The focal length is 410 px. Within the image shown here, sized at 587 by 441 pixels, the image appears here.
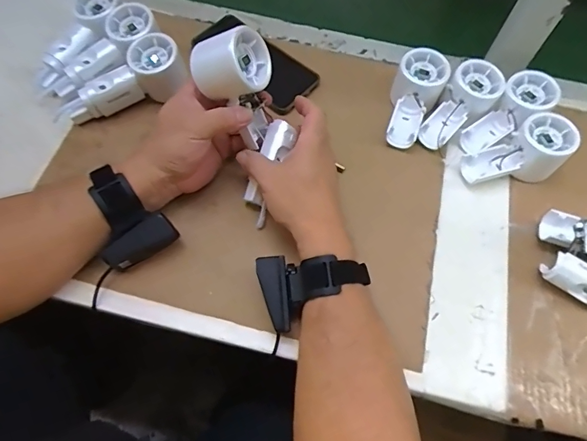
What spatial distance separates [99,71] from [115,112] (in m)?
0.05

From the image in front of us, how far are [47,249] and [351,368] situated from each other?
0.951ft

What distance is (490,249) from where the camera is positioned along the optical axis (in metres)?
0.44

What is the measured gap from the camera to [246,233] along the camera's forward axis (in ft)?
1.45

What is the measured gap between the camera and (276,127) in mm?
436

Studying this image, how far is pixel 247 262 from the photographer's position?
434mm

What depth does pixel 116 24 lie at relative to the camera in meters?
0.49

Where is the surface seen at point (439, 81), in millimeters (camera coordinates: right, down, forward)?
(170, -162, 474)

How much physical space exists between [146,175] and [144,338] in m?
0.33

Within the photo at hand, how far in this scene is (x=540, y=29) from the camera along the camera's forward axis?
464 mm

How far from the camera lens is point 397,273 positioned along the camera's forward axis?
0.41 metres

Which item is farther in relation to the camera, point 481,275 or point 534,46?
point 534,46

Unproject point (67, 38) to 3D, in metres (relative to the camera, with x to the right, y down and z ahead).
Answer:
(-0.274, -0.221, 0.492)

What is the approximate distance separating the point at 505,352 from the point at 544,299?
0.07 meters

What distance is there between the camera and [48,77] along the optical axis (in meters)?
0.50

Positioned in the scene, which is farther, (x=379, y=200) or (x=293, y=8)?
(x=293, y=8)

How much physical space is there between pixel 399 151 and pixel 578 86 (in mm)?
279

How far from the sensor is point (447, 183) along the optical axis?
1.565ft

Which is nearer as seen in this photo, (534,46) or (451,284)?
(451,284)

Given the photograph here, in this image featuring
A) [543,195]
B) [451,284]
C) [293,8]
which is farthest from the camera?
[293,8]

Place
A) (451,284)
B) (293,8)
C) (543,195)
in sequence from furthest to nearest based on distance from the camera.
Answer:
(293,8)
(543,195)
(451,284)

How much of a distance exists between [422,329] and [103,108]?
0.43 m

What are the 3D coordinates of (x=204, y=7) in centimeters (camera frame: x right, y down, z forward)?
(-12.6, -30.0, 57.4)
